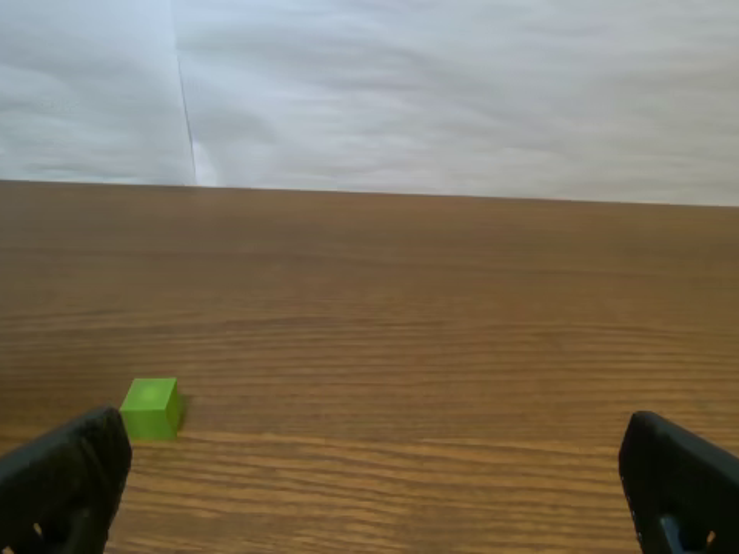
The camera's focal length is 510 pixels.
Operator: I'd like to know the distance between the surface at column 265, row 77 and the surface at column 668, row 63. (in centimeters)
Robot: Approximately 44.6 centimeters
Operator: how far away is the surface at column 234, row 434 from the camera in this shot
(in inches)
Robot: Approximately 12.2 inches
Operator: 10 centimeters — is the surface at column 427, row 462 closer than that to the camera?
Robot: No
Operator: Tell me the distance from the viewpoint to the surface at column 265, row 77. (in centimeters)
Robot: Approximately 57.2 centimeters
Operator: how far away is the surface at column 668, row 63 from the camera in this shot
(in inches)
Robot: Approximately 21.6 inches
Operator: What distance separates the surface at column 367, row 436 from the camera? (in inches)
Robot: Approximately 12.2 inches
